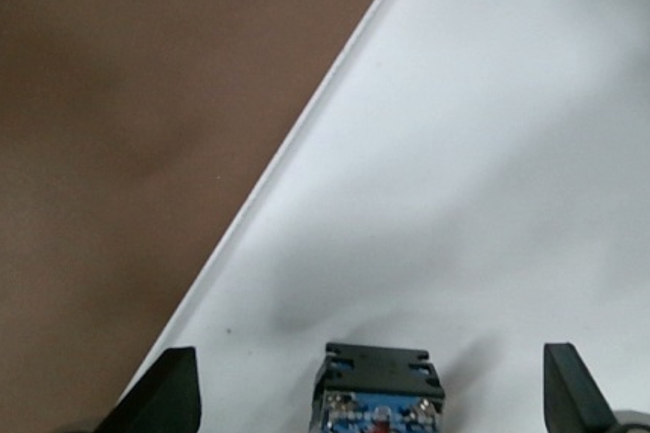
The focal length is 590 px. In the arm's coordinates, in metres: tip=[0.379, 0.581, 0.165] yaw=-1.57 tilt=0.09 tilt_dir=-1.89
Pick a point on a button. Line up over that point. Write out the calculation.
Button: at (376, 420)
Spot straight below the gripper: (371, 354)
Offset right in the image ≈ 0.000 m
Offset up in the image ≈ -0.012 m
Image right, in the arm's axes = (cos(yaw), sin(yaw)) = (cos(-1.57), sin(-1.57)) = (0.001, -1.000)
Image up, in the arm's axes = (-sin(yaw), cos(yaw)) = (1.000, 0.001)
Move = offset right × image right + offset up × image up = 0.000 × (0.001, -1.000) + (-0.012) × (1.000, 0.001) = (-0.012, 0.000) m
New position = tip + move = (0.379, 0.581) + (-0.012, 0.000) = (0.367, 0.581) m
Length of the move = √((-0.012)² + 0.000²) = 0.012 m
Lined up already (within 0.02 m)? 0.012 < 0.02, so yes
